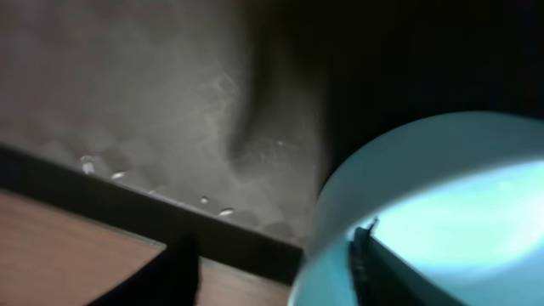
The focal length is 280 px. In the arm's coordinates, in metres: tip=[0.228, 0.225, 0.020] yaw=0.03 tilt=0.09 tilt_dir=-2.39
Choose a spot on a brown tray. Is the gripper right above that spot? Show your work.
Brown tray: at (128, 102)
Going straight down, the gripper lands at: (274, 198)
Gap right in the picture ≈ -0.056 m
Gap up in the picture ≈ 0.042 m
Picture right, in the arm's axes = (cos(yaw), sin(yaw)) = (cos(0.03), sin(0.03)) = (1.000, 0.030)
Picture up, in the arm's axes = (-sin(yaw), cos(yaw)) = (-0.030, 1.000)
Move = gap right * picture right + gap up * picture up = -0.056 * (1.000, 0.030) + 0.042 * (-0.030, 1.000) = (-0.057, 0.040) m
Target = tip + move = (0.228, 0.225) + (-0.057, 0.040) = (0.171, 0.265) m
Distance to move = sqrt((-0.057)^2 + 0.040^2) = 0.070 m
Lined up (within 0.02 m)? 0.070 >= 0.02, so no
